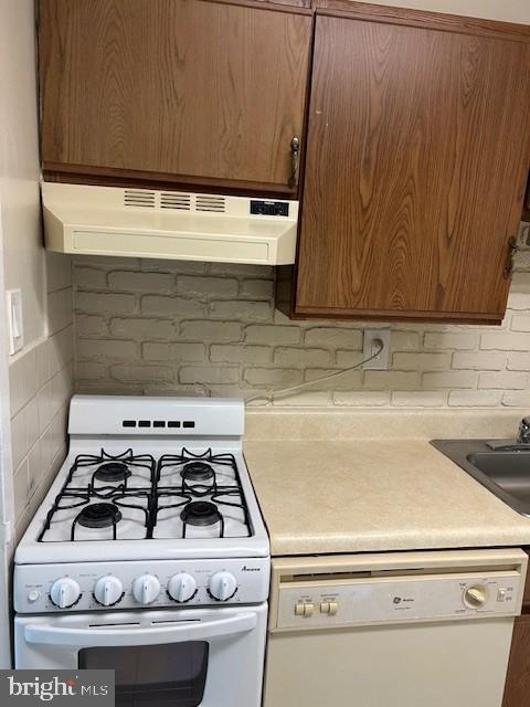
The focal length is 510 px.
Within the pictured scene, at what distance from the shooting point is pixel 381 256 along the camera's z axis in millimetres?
1350

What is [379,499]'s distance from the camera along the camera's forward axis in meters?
1.32

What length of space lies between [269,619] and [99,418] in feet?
2.36

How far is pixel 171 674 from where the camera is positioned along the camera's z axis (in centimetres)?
111

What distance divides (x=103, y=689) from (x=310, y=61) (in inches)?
57.9

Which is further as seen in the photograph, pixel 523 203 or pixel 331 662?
pixel 523 203

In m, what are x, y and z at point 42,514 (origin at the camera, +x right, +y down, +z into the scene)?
(-0.50, 0.36, 1.14)

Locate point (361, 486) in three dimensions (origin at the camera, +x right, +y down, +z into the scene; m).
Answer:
(0.26, 0.36, 1.39)

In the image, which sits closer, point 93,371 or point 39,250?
point 39,250

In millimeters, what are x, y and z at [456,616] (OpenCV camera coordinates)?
(446, 613, 1188)

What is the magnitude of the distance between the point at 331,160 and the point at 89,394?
983mm

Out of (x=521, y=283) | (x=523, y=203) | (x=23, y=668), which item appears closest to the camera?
(x=23, y=668)

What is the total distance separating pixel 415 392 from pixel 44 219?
4.21 ft

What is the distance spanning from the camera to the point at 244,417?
1.58 meters

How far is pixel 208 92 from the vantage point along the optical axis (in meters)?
1.21

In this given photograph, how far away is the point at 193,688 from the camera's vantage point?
43.8 inches

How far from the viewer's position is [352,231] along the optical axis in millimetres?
1322

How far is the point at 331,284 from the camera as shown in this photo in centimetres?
134

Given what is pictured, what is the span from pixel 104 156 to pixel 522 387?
1577 mm

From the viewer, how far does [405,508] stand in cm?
128

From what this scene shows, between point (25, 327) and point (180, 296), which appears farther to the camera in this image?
point (180, 296)

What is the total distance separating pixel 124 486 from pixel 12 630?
0.38m

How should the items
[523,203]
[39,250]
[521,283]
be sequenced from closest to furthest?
[39,250]
[523,203]
[521,283]
